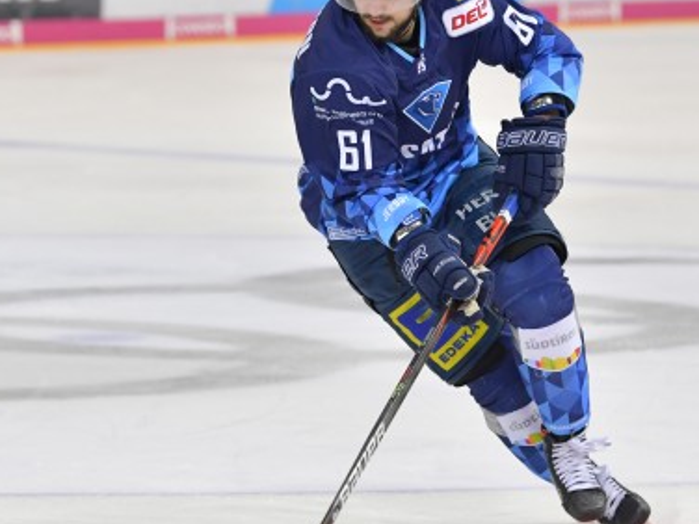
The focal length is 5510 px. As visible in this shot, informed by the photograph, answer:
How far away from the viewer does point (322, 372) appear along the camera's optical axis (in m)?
16.1

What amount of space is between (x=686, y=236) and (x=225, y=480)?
8933 millimetres

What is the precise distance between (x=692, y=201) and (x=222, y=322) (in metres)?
6.75

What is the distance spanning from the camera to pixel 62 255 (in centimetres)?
2092

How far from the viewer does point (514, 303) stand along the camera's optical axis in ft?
38.5

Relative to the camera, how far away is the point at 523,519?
40.5 ft

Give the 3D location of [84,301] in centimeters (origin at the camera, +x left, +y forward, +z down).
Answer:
(90, 1873, 14)

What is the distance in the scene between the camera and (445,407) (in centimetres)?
1515

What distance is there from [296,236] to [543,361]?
10243 millimetres

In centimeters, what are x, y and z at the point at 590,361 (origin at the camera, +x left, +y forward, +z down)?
(-71, 1633, 29)

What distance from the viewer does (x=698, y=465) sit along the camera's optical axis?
1346cm

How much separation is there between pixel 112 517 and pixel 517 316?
116 centimetres

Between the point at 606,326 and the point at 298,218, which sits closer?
the point at 606,326

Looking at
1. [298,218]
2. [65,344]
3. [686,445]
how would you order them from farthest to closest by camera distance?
[298,218] > [65,344] > [686,445]

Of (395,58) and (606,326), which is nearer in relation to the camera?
(395,58)

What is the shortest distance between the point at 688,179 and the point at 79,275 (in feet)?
21.8

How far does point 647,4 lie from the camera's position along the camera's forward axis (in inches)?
1818

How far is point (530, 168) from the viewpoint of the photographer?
11813 mm

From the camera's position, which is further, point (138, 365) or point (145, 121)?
point (145, 121)

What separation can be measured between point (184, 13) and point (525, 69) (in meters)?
29.6

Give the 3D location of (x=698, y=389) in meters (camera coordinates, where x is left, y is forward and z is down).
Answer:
(-0.98, 15.51, 0.36)

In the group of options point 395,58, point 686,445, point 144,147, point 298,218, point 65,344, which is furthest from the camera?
point 144,147

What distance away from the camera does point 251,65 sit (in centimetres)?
3816
